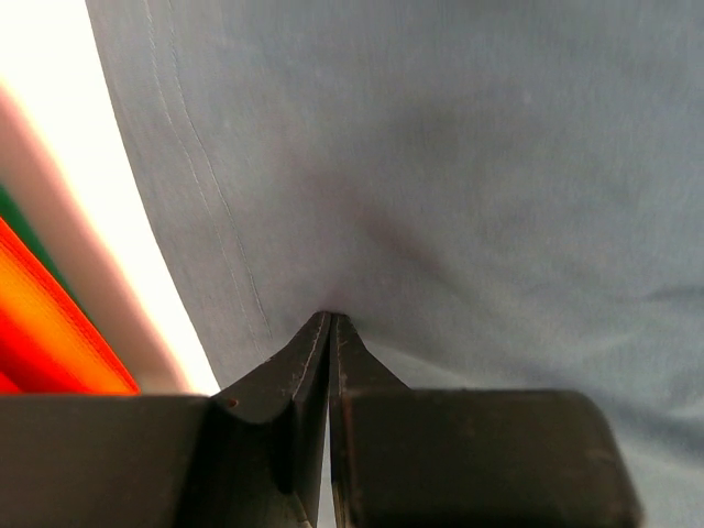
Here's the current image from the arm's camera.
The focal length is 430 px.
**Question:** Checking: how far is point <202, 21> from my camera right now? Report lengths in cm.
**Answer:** 11.0 cm

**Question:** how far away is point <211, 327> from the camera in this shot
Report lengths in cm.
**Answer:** 15.7 cm

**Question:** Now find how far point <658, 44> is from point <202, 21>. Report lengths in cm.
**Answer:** 11.3 cm

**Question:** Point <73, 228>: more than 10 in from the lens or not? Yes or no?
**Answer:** No

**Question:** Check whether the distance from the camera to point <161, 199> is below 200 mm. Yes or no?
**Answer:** Yes

